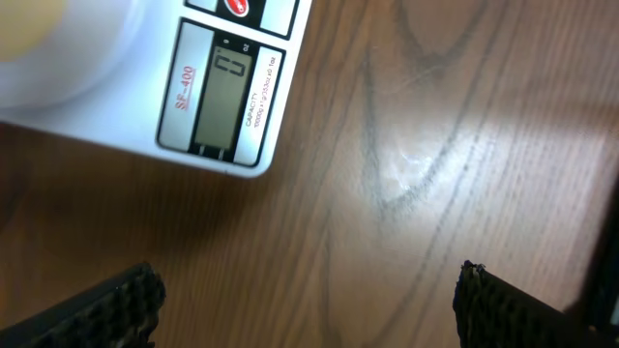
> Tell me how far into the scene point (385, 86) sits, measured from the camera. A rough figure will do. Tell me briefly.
Depth: 20 centimeters.
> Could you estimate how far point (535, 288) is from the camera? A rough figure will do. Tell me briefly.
23 centimeters, roughly.
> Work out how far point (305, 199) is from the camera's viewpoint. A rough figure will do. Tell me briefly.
About 20 centimeters.
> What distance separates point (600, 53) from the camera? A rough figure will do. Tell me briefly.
About 21 centimeters from the camera.
